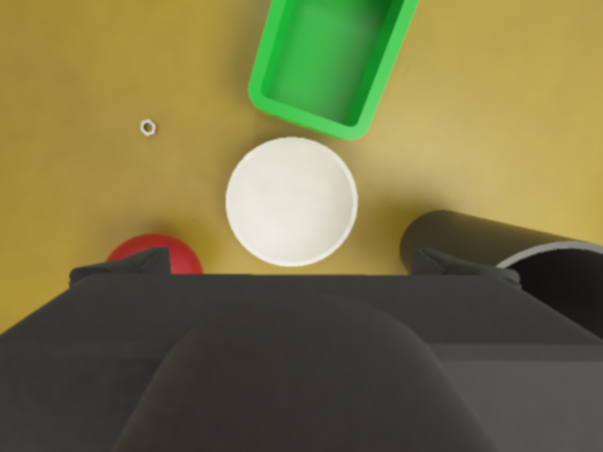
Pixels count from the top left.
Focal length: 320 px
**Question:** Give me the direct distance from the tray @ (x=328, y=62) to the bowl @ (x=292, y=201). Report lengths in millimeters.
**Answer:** The distance is about 95 mm.

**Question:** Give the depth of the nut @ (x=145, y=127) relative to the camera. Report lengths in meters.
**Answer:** Depth: 0.216 m.

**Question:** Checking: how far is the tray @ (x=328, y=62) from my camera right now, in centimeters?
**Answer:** It's 20.8 cm away.

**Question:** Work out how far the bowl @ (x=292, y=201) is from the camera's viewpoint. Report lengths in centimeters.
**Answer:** Maybe 23.2 cm.

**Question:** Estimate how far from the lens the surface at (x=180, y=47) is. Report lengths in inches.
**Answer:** Close to 8.1 in.

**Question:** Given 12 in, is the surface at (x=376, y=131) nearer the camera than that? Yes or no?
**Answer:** Yes

